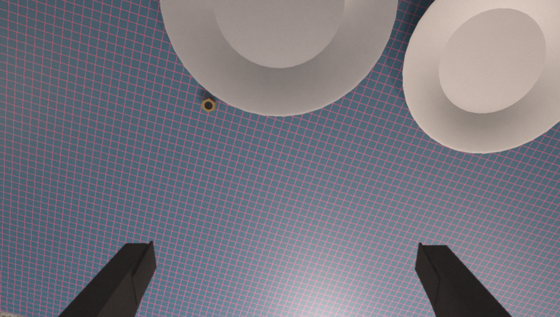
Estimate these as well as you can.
The camera sees the plate located at (279, 49) at a depth of 14.8 inches.
Measured point to point, the nut located at (206, 107) and the plate located at (279, 49) are 3.7 inches apart.
Along the camera's viewing axis, point (494, 195) is 17.2 inches out.
From the lens, the nut located at (206, 107) is about 15.8 inches away.
For point (8, 109) versus point (41, 306), the deeper object is point (41, 306).
